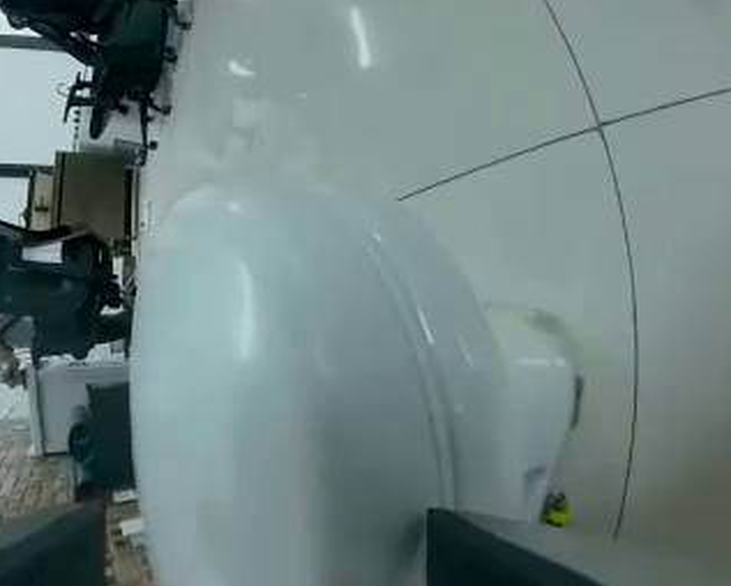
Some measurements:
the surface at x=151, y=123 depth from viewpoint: 229 centimeters
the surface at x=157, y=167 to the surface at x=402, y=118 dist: 214 centimeters
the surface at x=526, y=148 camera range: 49 centimeters
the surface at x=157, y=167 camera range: 208 centimeters
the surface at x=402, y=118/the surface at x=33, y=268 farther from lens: the surface at x=33, y=268
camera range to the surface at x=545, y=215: 48 centimeters
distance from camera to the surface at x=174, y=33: 196 centimeters
